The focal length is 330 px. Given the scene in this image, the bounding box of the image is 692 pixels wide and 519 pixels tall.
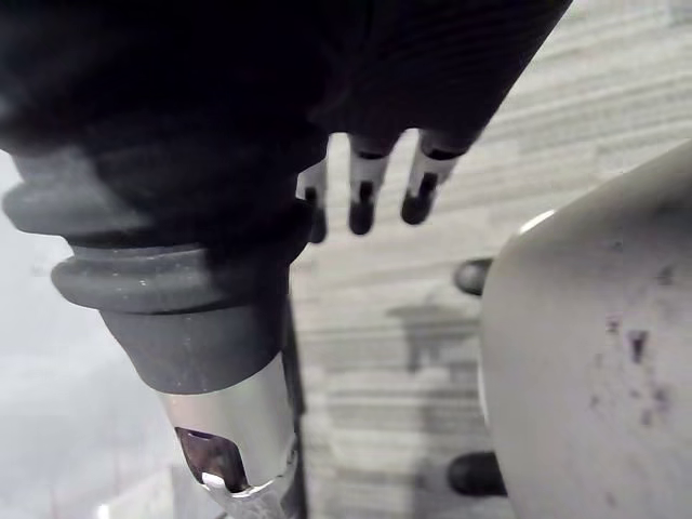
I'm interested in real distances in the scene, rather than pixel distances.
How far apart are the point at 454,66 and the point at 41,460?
44.0 centimetres

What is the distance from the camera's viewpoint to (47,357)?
12.56 inches

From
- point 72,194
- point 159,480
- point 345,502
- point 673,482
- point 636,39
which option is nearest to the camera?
point 72,194

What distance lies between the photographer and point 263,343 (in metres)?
0.076

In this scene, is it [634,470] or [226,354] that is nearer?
[226,354]

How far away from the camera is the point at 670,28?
51.5 cm

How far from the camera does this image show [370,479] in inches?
26.10

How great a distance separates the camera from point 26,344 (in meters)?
0.305

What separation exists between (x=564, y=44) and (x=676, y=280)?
68.2 centimetres

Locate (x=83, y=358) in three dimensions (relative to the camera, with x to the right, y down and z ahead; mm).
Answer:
(-272, 92, 349)

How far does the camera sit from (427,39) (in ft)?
0.203

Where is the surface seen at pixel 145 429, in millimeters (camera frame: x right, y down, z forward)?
(-236, 193, 402)

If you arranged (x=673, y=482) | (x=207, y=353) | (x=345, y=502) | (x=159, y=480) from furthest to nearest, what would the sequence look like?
(x=345, y=502)
(x=159, y=480)
(x=673, y=482)
(x=207, y=353)

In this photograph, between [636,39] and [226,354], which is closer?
[226,354]

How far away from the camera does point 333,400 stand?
0.704 metres

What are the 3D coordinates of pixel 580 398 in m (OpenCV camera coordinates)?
(0.092, 0.048, 0.124)

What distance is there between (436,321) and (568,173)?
1.119 ft

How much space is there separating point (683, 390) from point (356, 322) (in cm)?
60.3

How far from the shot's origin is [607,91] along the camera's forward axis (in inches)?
21.48

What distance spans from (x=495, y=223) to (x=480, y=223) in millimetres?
25

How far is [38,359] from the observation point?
311mm

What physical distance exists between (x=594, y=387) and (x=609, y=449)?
0.067ft
